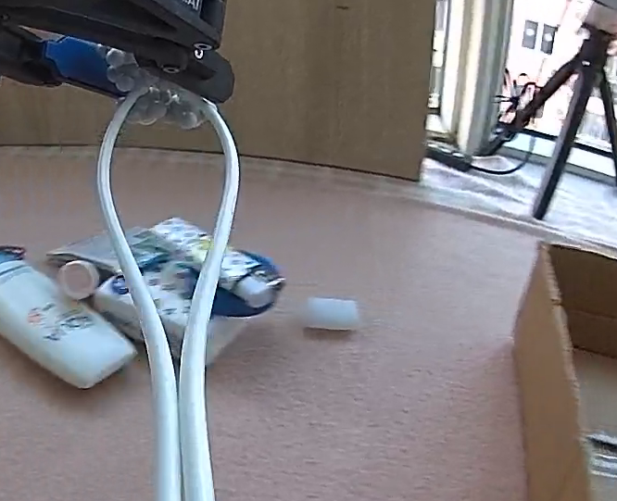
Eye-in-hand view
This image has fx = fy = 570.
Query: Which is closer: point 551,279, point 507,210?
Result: Point 551,279
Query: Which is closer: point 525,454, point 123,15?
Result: Point 123,15
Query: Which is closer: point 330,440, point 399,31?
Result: Point 330,440
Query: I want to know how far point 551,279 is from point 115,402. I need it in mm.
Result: About 227 millimeters
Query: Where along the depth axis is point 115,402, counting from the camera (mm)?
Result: About 262 millimeters
